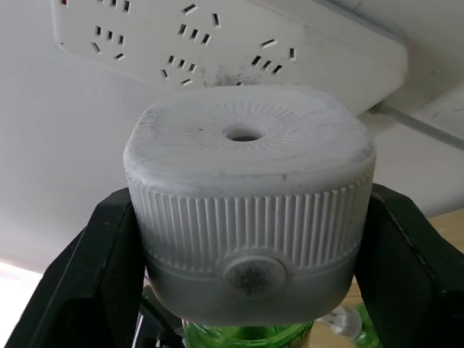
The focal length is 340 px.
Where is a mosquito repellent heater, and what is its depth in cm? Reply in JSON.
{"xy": [248, 203], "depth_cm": 6.4}
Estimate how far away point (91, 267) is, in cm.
6.3
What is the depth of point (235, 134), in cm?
8.7
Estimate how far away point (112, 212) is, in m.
0.078
